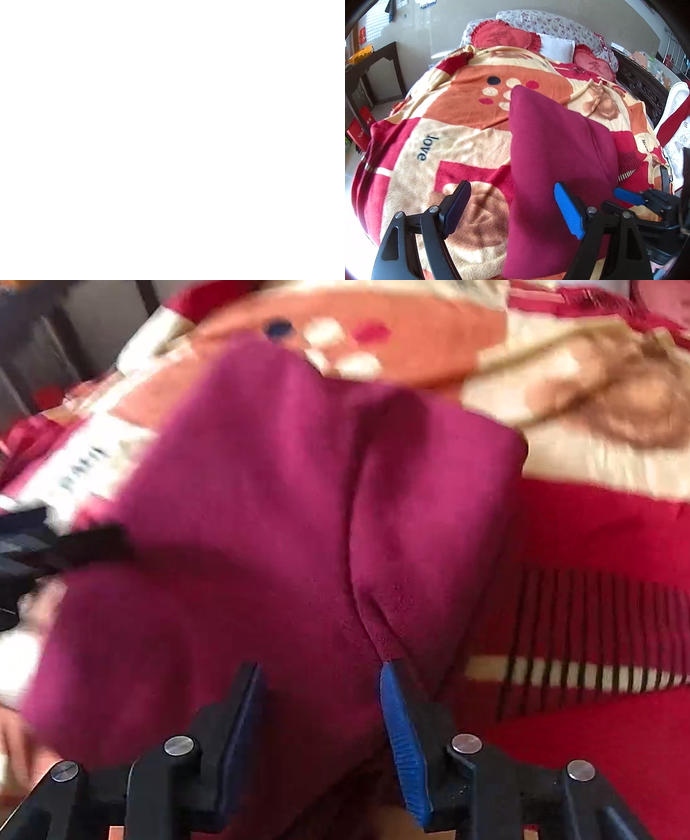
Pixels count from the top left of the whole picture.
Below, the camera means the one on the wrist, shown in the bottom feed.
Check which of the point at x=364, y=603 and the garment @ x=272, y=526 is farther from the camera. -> the garment @ x=272, y=526
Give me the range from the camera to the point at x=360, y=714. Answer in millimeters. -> approximately 114 millimeters
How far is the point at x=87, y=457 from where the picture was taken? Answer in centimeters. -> approximately 28.9 centimeters
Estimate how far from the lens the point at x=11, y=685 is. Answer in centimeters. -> approximately 16.8 centimeters
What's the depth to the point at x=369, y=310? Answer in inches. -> approximately 12.5 inches
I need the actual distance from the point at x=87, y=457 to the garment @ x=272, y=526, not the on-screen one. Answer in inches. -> approximately 10.2 inches
